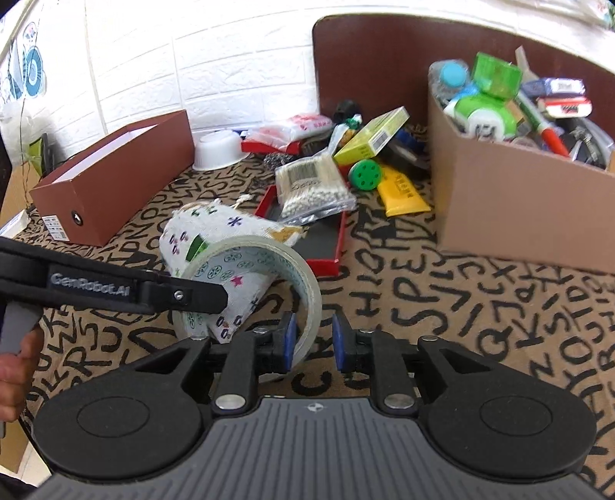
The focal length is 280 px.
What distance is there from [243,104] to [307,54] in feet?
0.569

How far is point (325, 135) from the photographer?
1.486 ft

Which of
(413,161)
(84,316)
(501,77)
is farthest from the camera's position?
(413,161)

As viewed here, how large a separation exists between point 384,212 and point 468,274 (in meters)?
0.126

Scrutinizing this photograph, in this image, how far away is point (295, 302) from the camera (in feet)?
0.761

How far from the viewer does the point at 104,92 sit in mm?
560

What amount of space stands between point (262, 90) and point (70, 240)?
1.488ft

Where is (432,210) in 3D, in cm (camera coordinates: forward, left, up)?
(31.9, -13.9, 4.5)

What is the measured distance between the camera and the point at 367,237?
287 millimetres

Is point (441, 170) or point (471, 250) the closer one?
point (471, 250)

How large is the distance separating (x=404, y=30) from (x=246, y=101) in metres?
0.342

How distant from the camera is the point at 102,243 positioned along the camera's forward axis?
31.9 centimetres

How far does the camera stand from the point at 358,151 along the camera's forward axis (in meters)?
0.346

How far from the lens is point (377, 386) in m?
0.063

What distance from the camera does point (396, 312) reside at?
0.692ft

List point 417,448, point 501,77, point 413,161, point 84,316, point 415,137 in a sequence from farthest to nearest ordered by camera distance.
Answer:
point 415,137, point 413,161, point 84,316, point 501,77, point 417,448

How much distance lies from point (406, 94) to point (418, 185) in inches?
7.96

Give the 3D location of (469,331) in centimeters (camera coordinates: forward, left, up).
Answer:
(18.8, -11.6, -6.2)

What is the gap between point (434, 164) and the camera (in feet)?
1.113

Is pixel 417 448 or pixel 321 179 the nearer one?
pixel 417 448

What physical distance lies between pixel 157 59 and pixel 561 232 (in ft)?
2.624

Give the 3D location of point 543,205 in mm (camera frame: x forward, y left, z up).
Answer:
(195, -204, 38)
